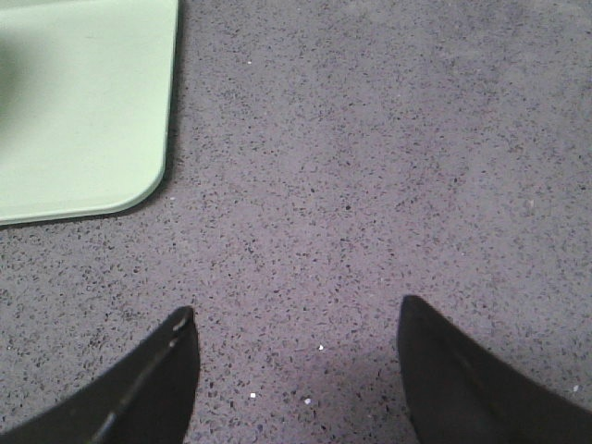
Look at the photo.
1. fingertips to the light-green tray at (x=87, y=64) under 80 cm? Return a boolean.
true
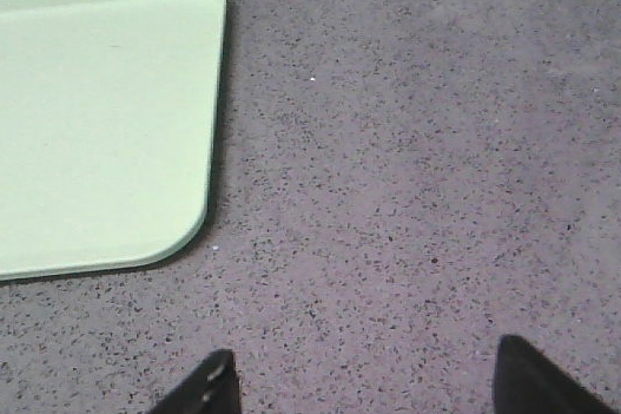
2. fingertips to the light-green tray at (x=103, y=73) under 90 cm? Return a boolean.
true
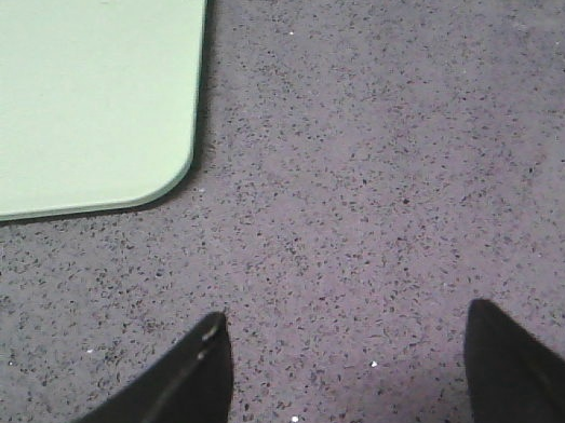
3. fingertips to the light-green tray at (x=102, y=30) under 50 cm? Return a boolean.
true
